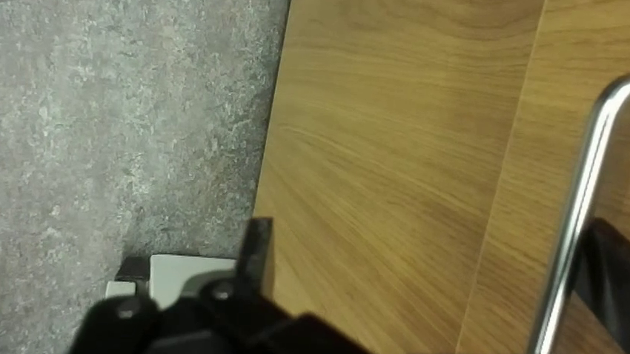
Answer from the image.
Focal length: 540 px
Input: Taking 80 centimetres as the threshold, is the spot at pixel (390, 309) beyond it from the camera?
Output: No
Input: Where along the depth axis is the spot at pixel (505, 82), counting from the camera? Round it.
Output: 27 centimetres
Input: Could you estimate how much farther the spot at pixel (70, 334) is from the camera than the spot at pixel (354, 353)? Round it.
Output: 83 centimetres
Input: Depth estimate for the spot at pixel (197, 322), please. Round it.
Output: 11 centimetres
